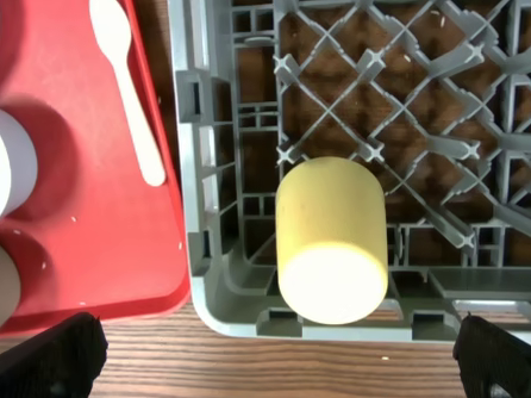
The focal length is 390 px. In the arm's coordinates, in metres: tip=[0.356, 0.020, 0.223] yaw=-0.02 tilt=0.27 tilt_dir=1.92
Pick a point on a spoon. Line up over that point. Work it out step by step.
Spoon: at (110, 20)
Where the gripper would land: (299, 223)
Error right in the picture ≈ -0.159 m
Error up in the picture ≈ 0.132 m
Picture right, in the arm's axes = (cos(yaw), sin(yaw)) = (cos(-0.02), sin(-0.02)) = (1.000, -0.020)
Picture up, in the arm's axes = (-sin(yaw), cos(yaw)) = (0.020, 1.000)
Move = error right × picture right + error up × picture up = -0.159 × (1.000, -0.020) + 0.132 × (0.020, 1.000) = (-0.156, 0.135) m
Target = tip + move = (0.356, 0.020) + (-0.156, 0.135) = (0.200, 0.155) m
Distance to move = √((-0.156)² + 0.135²) = 0.206 m
Lined up before moving (within 0.02 m)? 0.206 ≥ 0.02, so no
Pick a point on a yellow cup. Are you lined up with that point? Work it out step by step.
Yellow cup: at (330, 198)
Where the gripper would land: (299, 223)
Error right in the picture ≈ 0.016 m
Error up in the picture ≈ 0.012 m
Picture right, in the arm's axes = (cos(yaw), sin(yaw)) = (cos(-0.02), sin(-0.02)) = (1.000, -0.020)
Picture up, in the arm's axes = (-sin(yaw), cos(yaw)) = (0.020, 1.000)
Move = error right × picture right + error up × picture up = 0.016 × (1.000, -0.020) + 0.012 × (0.020, 1.000) = (0.016, 0.012) m
Target = tip + move = (0.356, 0.020) + (0.016, 0.012) = (0.372, 0.032) m
Distance to move = √(0.016² + 0.012²) = 0.02000 m
Lined up (within 0.02 m)? 0.02000 ≥ 0.02, so no
